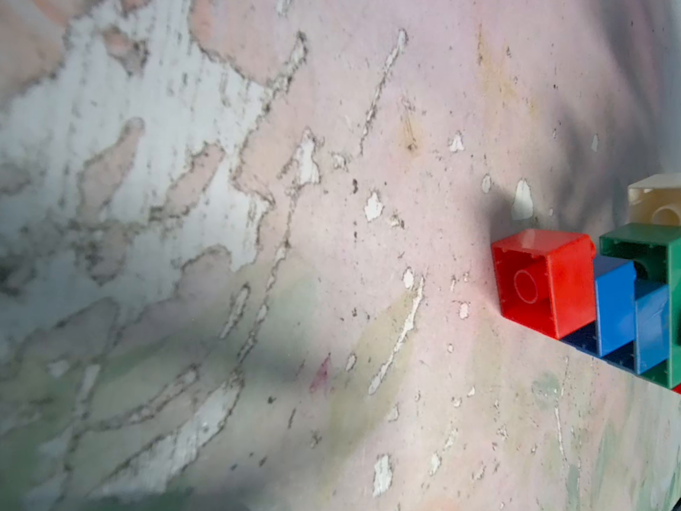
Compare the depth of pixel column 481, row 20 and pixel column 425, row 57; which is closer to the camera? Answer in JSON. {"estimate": "pixel column 425, row 57"}
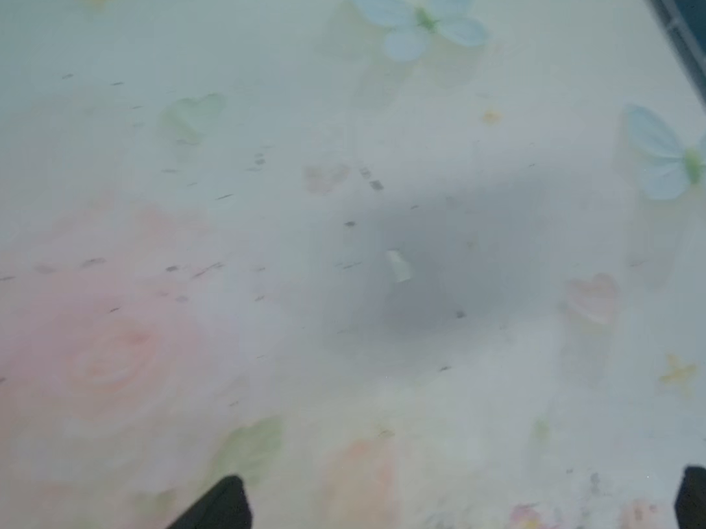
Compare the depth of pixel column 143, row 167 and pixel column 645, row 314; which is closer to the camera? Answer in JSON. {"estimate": "pixel column 645, row 314"}
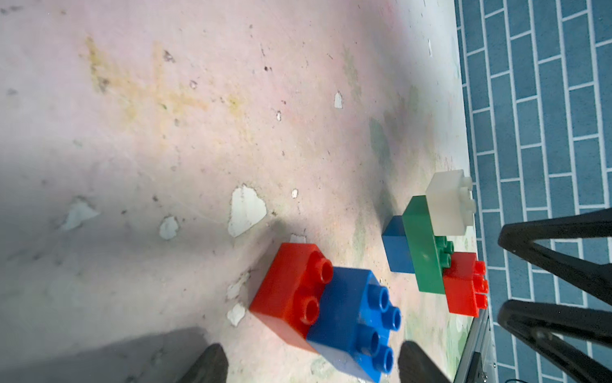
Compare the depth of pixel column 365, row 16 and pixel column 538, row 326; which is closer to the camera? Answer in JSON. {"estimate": "pixel column 538, row 326"}
